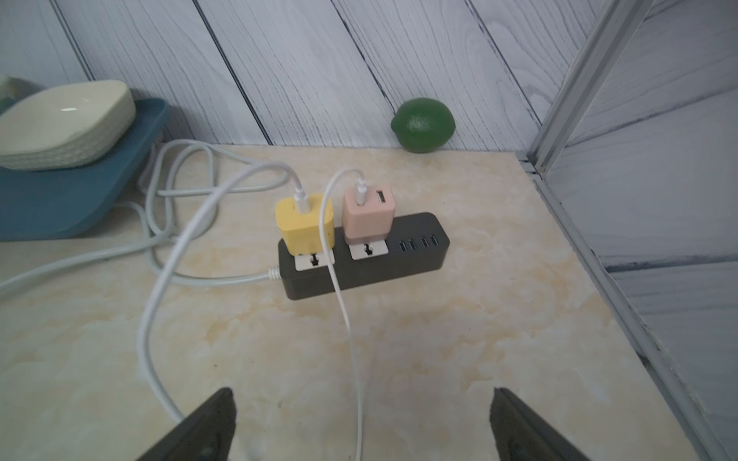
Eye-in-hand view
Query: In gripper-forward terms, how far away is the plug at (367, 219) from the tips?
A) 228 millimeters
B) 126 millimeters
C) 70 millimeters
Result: B) 126 millimeters
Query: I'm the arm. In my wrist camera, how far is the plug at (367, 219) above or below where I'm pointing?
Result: Up: 13 millimeters
